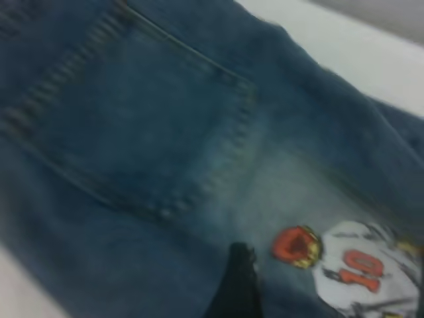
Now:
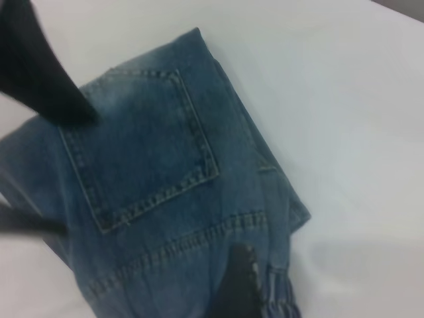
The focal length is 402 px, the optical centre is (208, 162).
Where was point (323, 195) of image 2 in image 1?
out of view
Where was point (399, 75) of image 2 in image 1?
out of view
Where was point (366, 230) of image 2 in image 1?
out of view
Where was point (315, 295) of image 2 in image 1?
out of view
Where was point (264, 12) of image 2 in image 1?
[363, 89]
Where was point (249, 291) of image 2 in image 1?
on the gripper
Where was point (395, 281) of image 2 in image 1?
out of view
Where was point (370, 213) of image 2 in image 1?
out of view
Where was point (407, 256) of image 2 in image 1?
out of view
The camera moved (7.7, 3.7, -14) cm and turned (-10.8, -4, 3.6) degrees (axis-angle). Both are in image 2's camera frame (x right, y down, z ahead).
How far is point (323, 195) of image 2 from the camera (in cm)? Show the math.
In image 1: out of view, so can't triangulate
Estimated depth ≈ 36.6 cm
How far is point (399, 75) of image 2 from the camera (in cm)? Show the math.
In image 1: out of view, so can't triangulate
Estimated depth ≈ 38.6 cm
